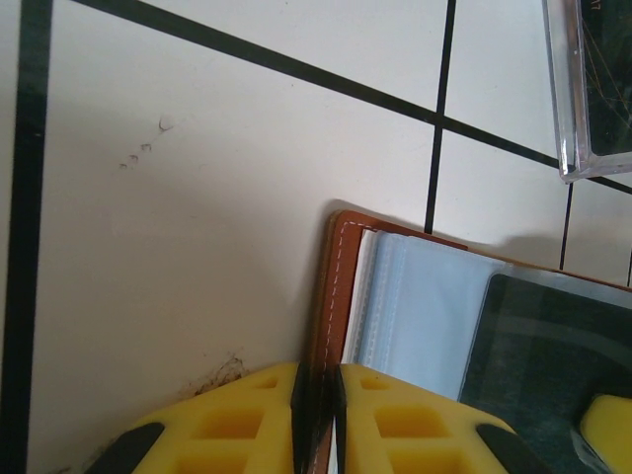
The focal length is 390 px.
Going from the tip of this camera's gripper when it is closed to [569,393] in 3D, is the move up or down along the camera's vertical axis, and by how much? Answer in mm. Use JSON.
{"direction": "down", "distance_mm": 24}

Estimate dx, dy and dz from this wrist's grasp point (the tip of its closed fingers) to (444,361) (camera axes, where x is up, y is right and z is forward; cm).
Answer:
(-0.3, 3.8, 2.4)

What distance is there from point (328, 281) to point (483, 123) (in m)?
0.083

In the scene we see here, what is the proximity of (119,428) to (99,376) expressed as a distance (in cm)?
1.1

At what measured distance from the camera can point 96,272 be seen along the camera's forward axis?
6.8 cm

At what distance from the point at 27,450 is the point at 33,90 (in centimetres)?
5.8

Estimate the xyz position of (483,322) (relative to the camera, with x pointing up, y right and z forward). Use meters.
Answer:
(-0.027, 0.054, 0.125)

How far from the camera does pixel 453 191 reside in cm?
12.6

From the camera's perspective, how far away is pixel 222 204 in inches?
3.16

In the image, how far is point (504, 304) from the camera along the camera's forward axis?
129 mm

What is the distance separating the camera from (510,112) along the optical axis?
141mm

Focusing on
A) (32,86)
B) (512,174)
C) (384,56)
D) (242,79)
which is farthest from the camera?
(512,174)

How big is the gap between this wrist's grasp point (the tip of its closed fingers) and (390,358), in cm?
2.2

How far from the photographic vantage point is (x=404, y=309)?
4.15 inches

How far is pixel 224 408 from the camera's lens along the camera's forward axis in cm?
7.0

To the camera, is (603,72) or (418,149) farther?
(603,72)

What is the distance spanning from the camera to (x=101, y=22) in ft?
0.212

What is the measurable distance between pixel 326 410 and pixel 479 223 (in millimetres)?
83

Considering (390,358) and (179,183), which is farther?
(390,358)

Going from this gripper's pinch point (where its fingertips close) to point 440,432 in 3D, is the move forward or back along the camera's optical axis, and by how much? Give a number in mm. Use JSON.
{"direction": "back", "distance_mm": 30}

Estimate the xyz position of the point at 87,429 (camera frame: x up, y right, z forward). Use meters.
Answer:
(-0.034, -0.040, 0.069)

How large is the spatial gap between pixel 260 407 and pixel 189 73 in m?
0.063

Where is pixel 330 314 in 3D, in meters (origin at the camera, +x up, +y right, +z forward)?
(-0.018, 0.004, 0.094)

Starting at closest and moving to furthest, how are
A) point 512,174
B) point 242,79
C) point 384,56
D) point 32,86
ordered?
point 32,86, point 242,79, point 384,56, point 512,174

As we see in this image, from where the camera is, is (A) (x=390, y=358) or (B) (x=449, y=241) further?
(B) (x=449, y=241)

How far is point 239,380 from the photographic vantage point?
80mm

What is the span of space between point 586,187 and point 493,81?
9.3 centimetres
